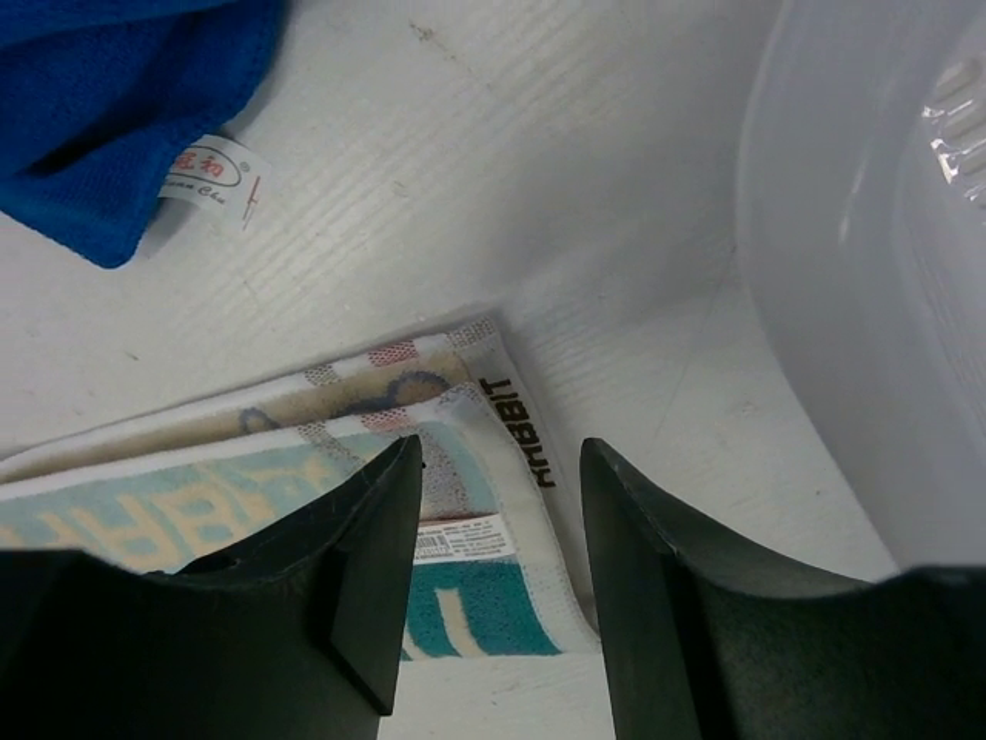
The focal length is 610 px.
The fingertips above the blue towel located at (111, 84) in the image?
No
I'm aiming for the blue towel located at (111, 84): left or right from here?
Left
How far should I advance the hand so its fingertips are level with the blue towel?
2.5 inches
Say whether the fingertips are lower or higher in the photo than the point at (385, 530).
Higher
